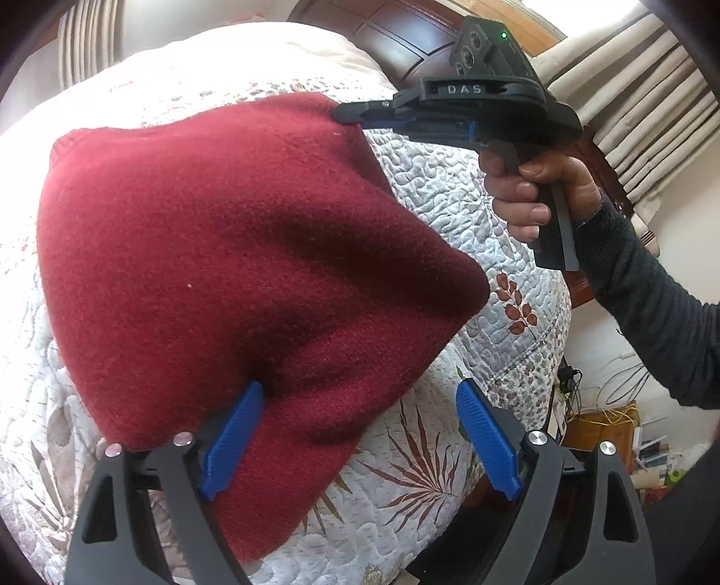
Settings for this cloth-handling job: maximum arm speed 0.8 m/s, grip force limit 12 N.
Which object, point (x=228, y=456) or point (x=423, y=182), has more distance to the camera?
point (x=423, y=182)

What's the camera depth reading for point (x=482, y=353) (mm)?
~361 mm

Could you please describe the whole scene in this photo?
A piece of fabric lies loosely spread on a bed with a patterned, quilted cover, and the gripper's two jaws reach in from the bottom of the view. On the right, a person's hand holds another black handheld device whose tip is at the edge of the fabric. Pleated curtains, a wooden headboard and some cables are visible around the bed.

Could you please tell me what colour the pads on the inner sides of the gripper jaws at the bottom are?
Blue

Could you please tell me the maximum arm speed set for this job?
0.8 m/s

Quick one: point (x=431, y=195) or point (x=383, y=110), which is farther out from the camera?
point (x=431, y=195)

